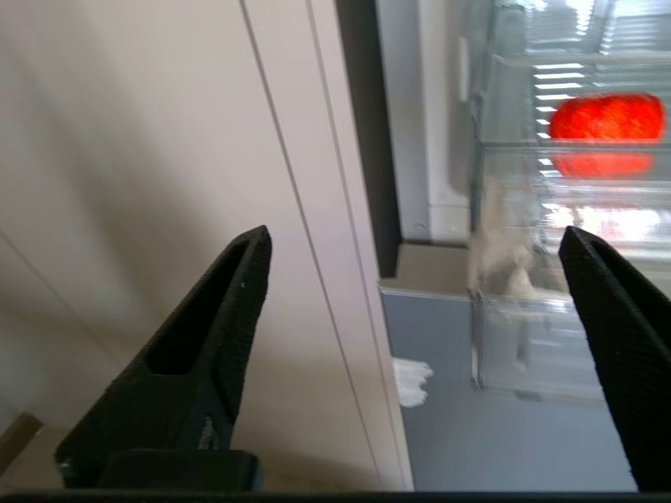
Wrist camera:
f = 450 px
measured depth of the surface at (566, 137):
0.321 m
camera range gap the surface at (366, 310) over the surface at (147, 19):
0.179 m
the surface at (39, 35) distance to camera:
0.416 m
the surface at (474, 42) z distance from camera:
0.297 m
distance from camera to the surface at (173, 251):
0.580 m
distance the surface at (474, 42) to the surface at (366, 310):
0.337 m
depth reading for the surface at (651, 145):
0.306 m
